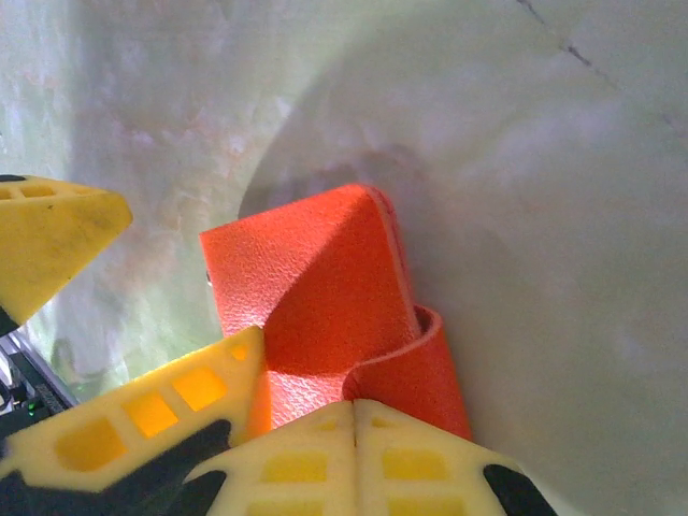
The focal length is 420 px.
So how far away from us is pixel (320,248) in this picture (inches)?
3.9 inches
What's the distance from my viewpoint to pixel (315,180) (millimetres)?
113 millimetres
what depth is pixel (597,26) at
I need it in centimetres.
6.7 centimetres
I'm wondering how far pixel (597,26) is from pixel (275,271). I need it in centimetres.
8.4 centimetres
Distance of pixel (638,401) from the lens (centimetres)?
7.4 centimetres
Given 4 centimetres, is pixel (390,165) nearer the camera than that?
nope
